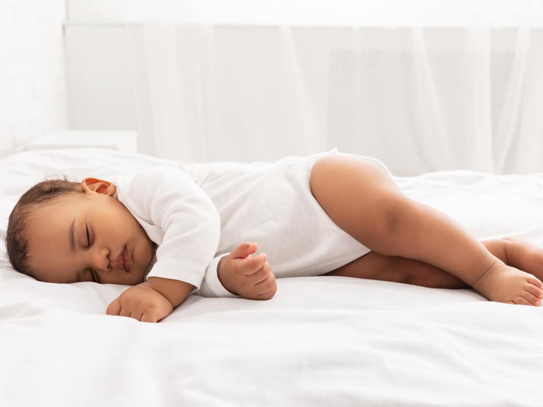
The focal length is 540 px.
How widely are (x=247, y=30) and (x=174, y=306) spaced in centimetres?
234

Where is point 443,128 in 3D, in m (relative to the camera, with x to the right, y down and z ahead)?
(0.94, -0.41, 2.99)

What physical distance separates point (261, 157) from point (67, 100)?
1.16 m

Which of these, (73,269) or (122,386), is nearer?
(122,386)

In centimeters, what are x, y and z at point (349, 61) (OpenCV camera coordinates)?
(43, -79, 301)

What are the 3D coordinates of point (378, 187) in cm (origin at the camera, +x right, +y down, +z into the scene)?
(20, -3, 101)

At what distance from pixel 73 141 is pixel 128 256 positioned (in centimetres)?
145

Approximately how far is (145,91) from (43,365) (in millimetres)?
2576

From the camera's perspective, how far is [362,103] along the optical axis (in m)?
3.05

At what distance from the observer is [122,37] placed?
119 inches

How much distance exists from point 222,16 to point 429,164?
1.42 metres

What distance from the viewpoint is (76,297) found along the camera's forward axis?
88 cm

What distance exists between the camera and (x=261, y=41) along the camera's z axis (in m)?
2.97

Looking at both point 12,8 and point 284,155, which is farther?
point 284,155

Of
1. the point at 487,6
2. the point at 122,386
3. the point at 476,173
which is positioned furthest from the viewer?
the point at 487,6

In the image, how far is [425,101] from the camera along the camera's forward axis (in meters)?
2.98

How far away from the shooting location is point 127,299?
85cm

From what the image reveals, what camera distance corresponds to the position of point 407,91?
9.90 feet

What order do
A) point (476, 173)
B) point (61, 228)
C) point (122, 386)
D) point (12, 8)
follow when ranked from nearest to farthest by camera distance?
point (122, 386), point (61, 228), point (476, 173), point (12, 8)

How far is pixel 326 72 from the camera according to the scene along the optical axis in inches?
118

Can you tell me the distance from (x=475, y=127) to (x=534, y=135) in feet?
1.11

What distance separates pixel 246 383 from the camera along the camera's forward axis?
558 millimetres
